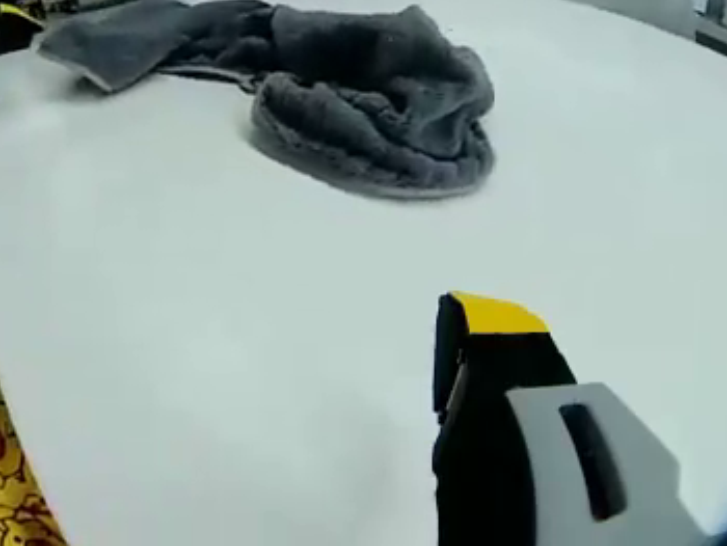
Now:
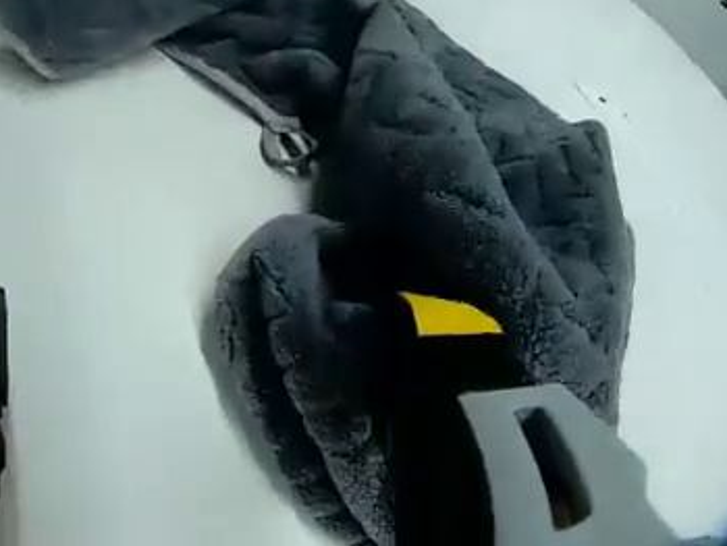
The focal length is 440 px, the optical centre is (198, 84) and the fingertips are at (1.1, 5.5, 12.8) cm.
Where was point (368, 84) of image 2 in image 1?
[284, 24]
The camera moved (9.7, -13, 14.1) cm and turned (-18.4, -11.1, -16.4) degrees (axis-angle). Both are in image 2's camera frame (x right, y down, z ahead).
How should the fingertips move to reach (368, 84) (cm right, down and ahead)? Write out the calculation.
Match in image 1: (284, 24)
Lens distortion: small
Corrected for the turn = (284, 24) rotated by (18.4, 11.1, 16.4) degrees = (429, -94)
Shift in y = -94 − 84 = -178 px
Pixels from centre = -94 − 84 = -178 px
Depth = (focal length × move down − pixels from centre × move ahead) ÷ shift = (440 × (-13) − (-178) × 14.1) ÷ (-178) = (-5720 − (-2509.8)) ÷ (-178) = -3210.2 ÷ (-178) = 18.0 cm
Right of the camera ≈ 7.3 cm
Down from the camera ≈ 0.0 cm
Offset = (right, down, depth) − fingertips = (7.3, 0.0, 18.0) − (1.1, 5.5, 12.8) = (6.2, -5.5, 5.2) cm
Between the fingers? no
